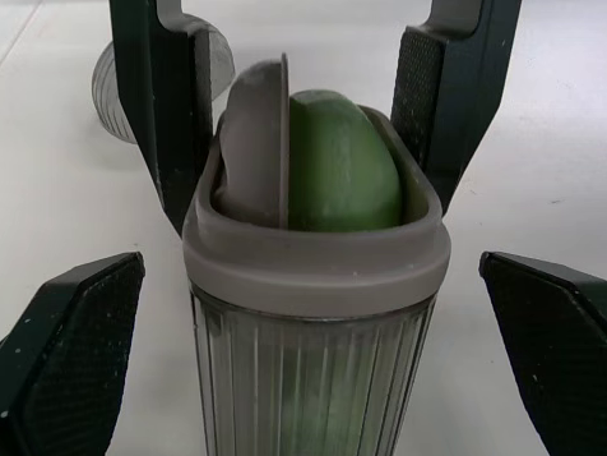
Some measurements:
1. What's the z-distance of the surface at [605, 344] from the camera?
7 centimeters
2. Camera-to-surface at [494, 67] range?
9 centimeters
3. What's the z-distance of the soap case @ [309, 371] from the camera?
8 centimeters
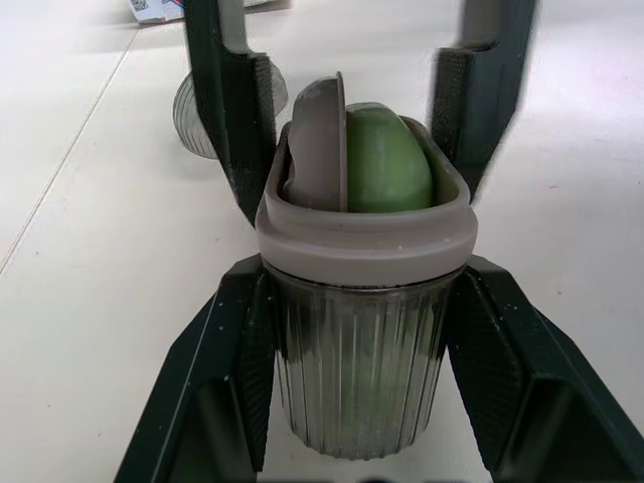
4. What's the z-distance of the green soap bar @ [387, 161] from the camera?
7 centimeters
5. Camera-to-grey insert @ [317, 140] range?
7 centimeters
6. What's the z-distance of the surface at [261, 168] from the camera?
8 centimeters
